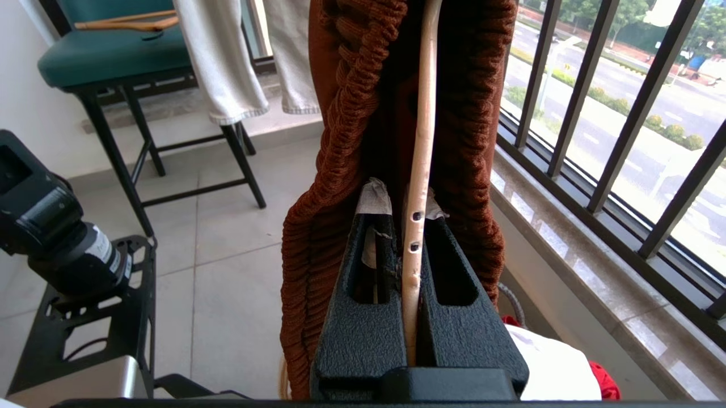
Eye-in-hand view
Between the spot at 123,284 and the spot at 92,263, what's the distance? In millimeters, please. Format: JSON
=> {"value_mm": 56}
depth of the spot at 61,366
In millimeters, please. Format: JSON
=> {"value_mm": 443}
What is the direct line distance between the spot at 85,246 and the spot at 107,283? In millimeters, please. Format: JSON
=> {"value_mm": 67}
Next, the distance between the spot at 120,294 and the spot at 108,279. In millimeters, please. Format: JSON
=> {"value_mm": 33}
